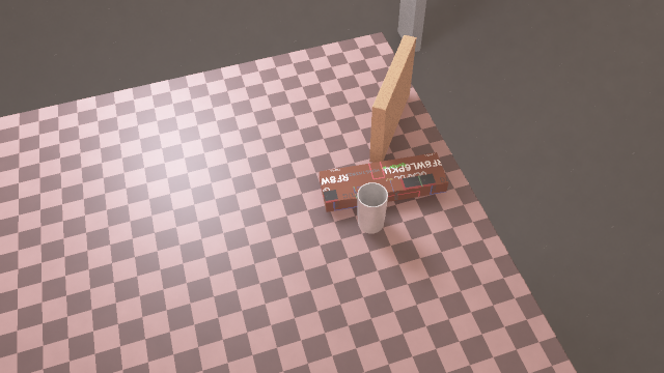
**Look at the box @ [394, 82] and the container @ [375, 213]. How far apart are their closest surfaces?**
about 10.8 cm

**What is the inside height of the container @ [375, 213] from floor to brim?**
about 8.0 cm

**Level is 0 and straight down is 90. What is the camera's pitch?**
about 53°

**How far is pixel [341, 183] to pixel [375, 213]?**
about 11.1 cm

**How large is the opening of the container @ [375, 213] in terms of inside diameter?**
about 4.8 cm

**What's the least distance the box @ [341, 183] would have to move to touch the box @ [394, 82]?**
about 1.4 cm

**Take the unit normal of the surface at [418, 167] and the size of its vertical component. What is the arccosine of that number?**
about 0°

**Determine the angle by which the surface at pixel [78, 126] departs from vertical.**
about 90°

